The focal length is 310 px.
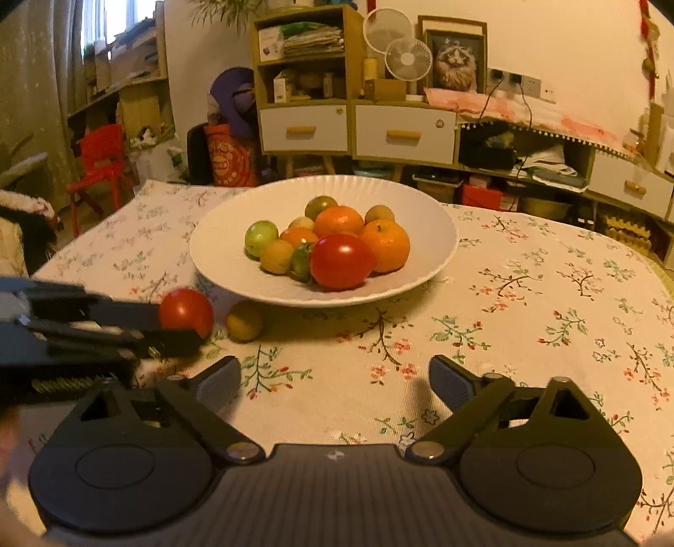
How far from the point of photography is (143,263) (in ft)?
0.907

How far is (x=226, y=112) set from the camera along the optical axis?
3.752 ft

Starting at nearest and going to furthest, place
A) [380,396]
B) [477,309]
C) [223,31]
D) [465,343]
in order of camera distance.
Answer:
[380,396] < [465,343] < [477,309] < [223,31]

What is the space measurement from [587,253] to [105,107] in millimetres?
2236

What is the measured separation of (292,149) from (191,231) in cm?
94.9

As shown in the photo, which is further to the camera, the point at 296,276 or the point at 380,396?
the point at 296,276

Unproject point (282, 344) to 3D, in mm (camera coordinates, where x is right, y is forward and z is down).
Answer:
(-32, 187, 35)

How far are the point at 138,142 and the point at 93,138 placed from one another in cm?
30.0

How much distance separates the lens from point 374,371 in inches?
6.62

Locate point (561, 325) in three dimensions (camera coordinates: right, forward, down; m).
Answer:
(0.161, 0.179, 0.027)

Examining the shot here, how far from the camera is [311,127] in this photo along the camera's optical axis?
3.503 feet

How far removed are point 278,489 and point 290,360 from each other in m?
0.131

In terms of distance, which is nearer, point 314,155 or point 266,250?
point 266,250

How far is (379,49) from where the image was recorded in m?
0.969

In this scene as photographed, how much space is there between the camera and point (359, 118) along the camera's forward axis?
99.8 cm

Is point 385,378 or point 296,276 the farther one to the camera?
point 296,276

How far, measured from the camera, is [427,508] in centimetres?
4.0

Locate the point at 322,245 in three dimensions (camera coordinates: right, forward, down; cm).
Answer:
(-0.7, 18.1, -2.5)

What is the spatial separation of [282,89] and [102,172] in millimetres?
984

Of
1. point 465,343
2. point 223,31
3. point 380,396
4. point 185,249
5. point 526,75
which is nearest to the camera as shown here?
point 380,396

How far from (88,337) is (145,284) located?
167 millimetres

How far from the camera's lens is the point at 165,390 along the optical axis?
2.99 inches

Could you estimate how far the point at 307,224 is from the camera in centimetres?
26.4
